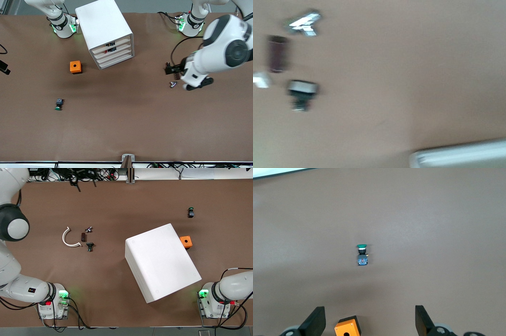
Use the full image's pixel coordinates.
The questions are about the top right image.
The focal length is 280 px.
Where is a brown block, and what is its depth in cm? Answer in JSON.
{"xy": [277, 54], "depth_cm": 48.0}
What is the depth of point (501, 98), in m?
0.59
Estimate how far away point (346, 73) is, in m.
0.53
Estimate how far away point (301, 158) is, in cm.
63.3
